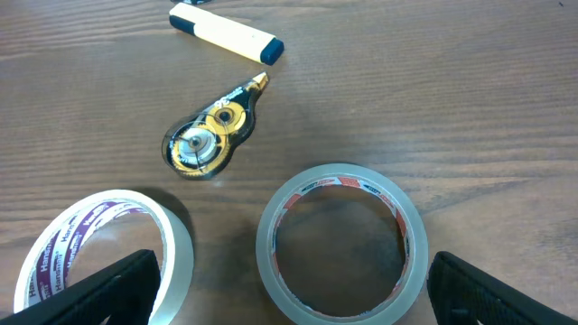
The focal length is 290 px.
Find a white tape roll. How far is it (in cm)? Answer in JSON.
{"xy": [334, 174], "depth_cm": 18.0}
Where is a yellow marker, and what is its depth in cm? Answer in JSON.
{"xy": [244, 40], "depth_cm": 24.3}
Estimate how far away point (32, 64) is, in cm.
28.3
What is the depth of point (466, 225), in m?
0.169
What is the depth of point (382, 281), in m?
0.161
